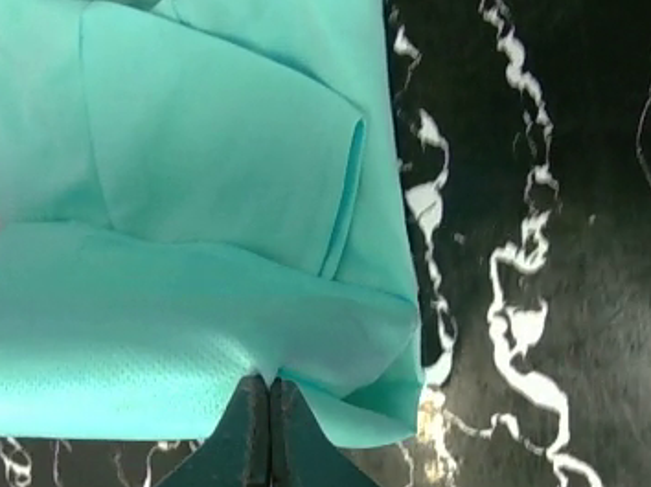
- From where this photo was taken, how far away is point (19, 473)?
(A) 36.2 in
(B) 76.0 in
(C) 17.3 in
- C
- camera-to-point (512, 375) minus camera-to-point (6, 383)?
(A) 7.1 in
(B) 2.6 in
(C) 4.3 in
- C
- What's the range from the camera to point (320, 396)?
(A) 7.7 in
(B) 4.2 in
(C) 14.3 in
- A
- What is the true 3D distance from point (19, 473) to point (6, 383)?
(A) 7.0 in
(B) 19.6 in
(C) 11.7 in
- C
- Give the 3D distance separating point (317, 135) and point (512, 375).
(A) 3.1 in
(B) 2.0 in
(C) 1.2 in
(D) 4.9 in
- D
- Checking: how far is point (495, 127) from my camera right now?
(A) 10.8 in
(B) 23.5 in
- A
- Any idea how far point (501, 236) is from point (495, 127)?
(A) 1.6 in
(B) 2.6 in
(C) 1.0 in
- A
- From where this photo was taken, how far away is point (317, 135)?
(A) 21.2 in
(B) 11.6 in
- B
